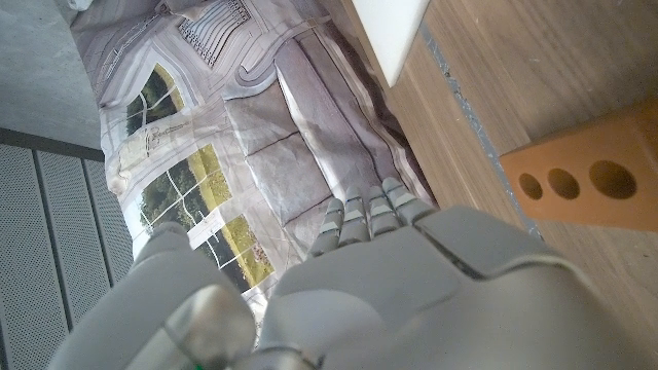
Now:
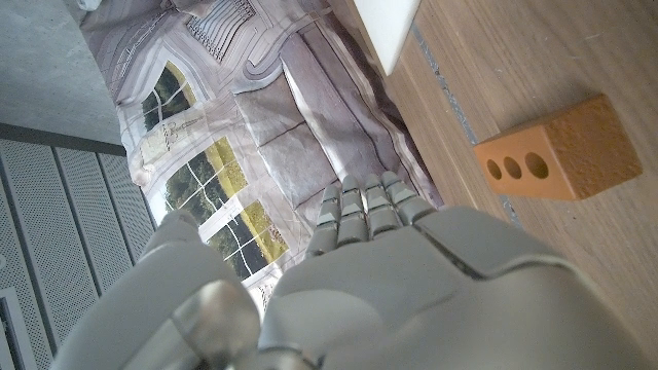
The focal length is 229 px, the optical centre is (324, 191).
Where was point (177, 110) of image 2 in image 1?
[162, 115]
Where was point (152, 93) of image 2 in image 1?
[139, 96]
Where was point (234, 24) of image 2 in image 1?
[228, 28]
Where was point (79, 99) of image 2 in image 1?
[66, 102]
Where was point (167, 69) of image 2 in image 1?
[155, 72]
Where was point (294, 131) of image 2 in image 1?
[286, 140]
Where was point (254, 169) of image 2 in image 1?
[240, 180]
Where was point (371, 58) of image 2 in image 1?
[371, 68]
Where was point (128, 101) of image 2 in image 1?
[112, 104]
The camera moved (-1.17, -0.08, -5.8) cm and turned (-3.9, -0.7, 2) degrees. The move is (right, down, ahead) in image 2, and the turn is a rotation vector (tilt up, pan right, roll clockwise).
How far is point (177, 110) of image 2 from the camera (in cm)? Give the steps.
Match in image 1: (162, 115)
Lens distortion: small, but non-square pixels can throw off triangulation
Estimated depth ~ 73.7 cm
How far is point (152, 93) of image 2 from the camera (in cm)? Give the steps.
Match in image 1: (139, 96)
Lens distortion: small, but non-square pixels can throw off triangulation
Estimated depth ~ 77.2 cm
